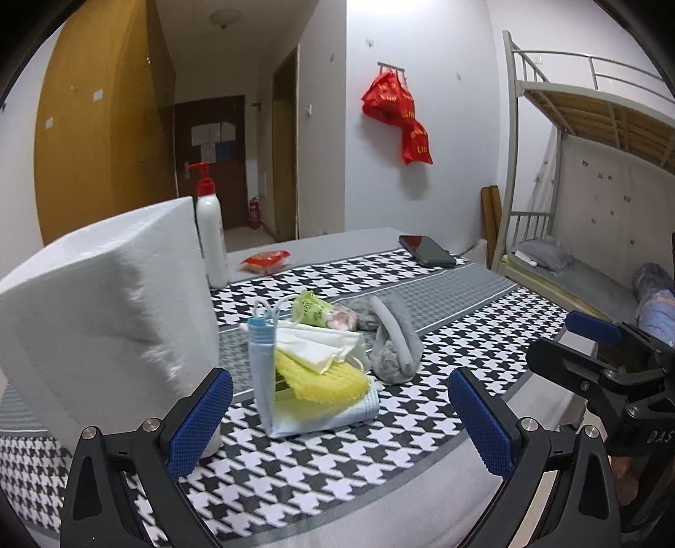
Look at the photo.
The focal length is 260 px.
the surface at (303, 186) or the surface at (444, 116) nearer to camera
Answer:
The surface at (444, 116) is nearer.
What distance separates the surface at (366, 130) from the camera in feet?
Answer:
That's 4.1 feet.
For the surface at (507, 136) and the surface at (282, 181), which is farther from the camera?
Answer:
The surface at (282, 181) is farther.
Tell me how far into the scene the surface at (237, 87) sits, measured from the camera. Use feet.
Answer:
8.6 feet or so.
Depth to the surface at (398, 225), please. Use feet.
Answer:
Estimated at 5.4 feet.
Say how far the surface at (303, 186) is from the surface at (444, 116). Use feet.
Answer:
About 4.0 feet, straight-line.
